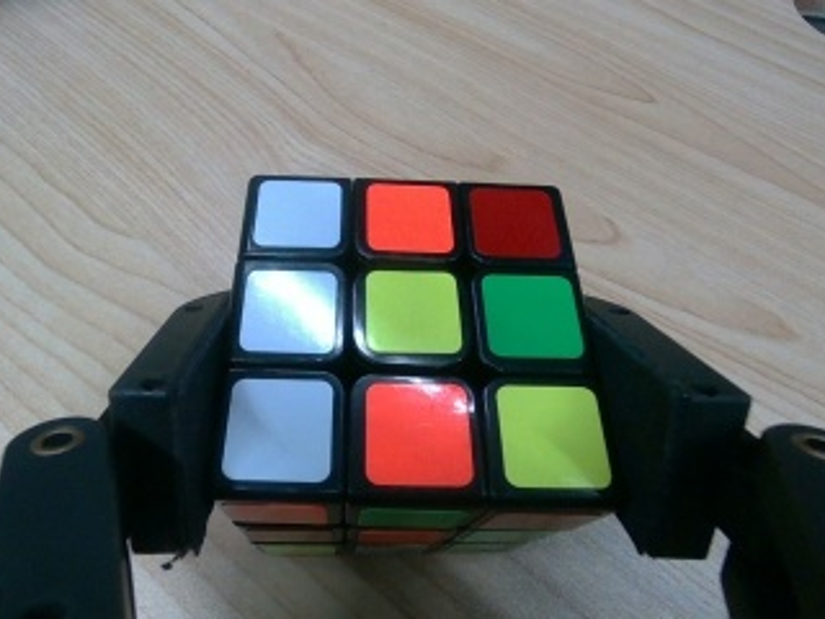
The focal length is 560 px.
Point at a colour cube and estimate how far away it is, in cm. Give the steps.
Location: (408, 339)
Opposite edges: (233, 364), (591, 364)
Span in the image = 591 - 233 = 358 px
True span ~ 4.8 cm
Depth = focal length * true span / span in the image = 560 * 4.8 / 358 = 7.5 cm
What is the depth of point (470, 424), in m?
0.068
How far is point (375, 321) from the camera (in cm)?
7.4
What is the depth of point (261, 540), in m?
0.092
